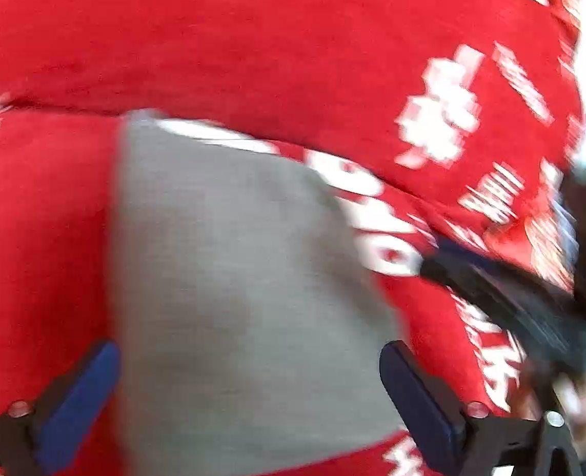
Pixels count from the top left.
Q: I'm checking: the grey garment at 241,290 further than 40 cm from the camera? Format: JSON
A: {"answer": false}
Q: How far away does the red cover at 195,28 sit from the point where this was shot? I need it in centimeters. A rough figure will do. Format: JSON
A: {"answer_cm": 23}
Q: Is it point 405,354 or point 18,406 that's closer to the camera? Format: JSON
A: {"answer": "point 18,406"}
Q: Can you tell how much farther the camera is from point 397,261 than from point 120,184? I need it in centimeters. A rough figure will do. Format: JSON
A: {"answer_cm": 19}
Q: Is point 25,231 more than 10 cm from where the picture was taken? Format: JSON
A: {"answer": true}
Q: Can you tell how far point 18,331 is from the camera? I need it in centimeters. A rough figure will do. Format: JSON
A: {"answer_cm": 14}
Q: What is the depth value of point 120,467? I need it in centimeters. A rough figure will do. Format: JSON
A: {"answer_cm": 12}
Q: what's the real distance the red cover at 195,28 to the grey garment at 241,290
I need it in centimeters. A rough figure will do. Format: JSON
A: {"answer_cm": 23}
